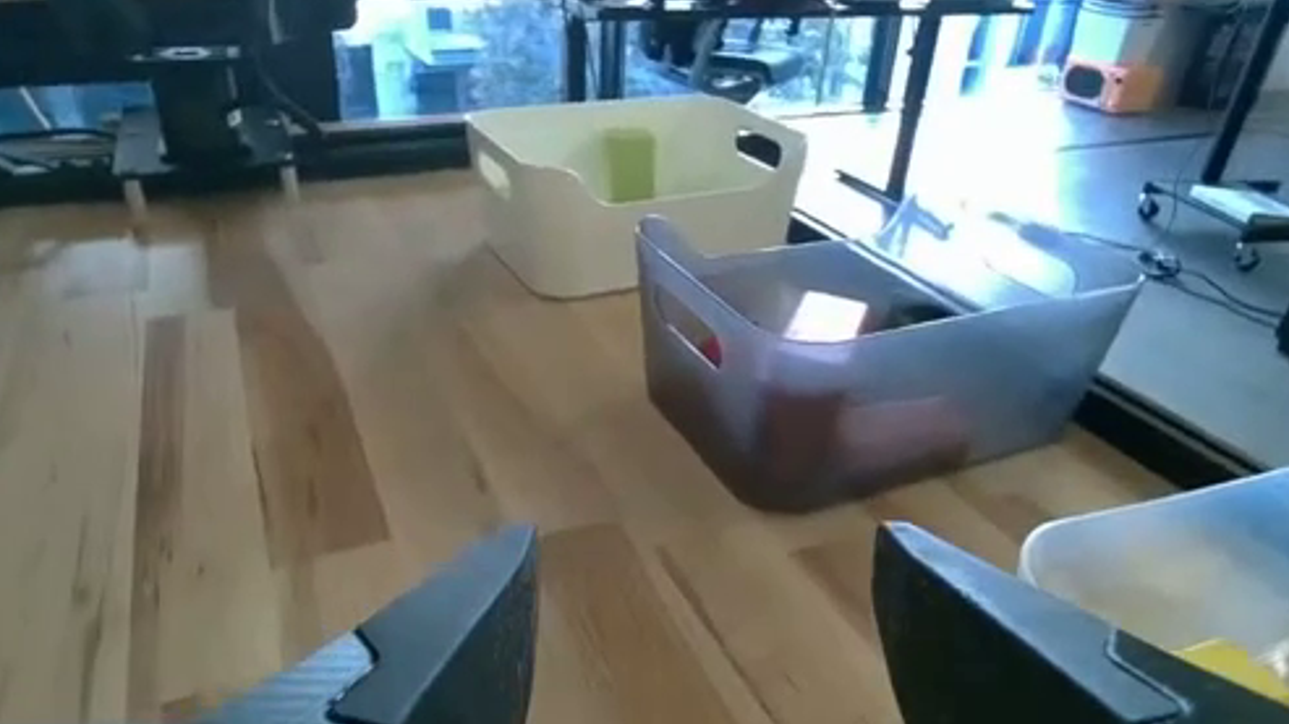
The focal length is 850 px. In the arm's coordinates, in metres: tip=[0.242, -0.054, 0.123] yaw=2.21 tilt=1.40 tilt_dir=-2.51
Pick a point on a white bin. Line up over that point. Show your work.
White bin: pixel (558, 231)
Spot straight below the gripper: below the image
Error right in the image: about -0.051 m
Error up in the image: about 0.383 m
Image right, in the arm's axes = (cos(yaw), sin(yaw)) = (cos(2.21), sin(2.21)) = (-0.597, 0.803)
Image up, in the arm's axes = (-sin(yaw), cos(yaw)) = (-0.803, -0.597)
Move = error right * image right + error up * image up = -0.051 * (-0.597, 0.803) + 0.383 * (-0.803, -0.597) = (-0.277, -0.270) m
Target = tip + move = (0.242, -0.054) + (-0.277, -0.270) = (-0.035, -0.324) m
Distance to move = sqrt((-0.277)^2 + (-0.270)^2) = 0.387 m
Already lined up (within 0.02 m)? 0.387 >= 0.02, so no
